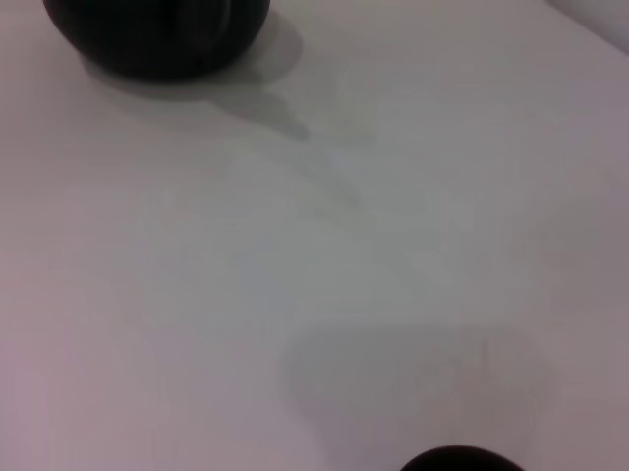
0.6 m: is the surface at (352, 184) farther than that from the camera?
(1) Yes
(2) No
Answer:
2
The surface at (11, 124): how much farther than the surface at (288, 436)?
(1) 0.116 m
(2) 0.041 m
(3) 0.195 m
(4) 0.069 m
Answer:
1
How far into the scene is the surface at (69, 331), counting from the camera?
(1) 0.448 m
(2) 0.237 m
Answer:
2
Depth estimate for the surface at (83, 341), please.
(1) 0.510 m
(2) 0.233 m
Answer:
2
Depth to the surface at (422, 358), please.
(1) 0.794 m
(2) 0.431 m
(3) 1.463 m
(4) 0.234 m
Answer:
4
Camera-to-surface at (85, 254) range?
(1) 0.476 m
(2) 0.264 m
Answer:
2
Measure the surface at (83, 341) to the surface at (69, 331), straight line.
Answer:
0.008 m
